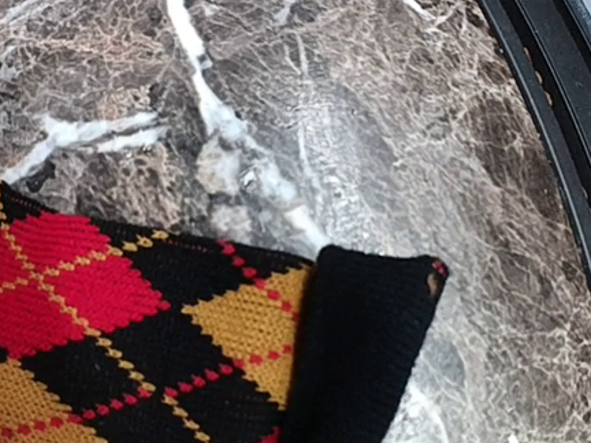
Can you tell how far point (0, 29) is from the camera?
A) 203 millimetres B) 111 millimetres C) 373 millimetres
B
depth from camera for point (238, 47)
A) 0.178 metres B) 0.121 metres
B
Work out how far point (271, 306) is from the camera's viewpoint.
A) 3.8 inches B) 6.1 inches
A
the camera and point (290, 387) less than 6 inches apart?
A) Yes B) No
A
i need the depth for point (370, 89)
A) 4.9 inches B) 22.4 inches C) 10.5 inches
A
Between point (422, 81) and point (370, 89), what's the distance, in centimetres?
1.7 centimetres
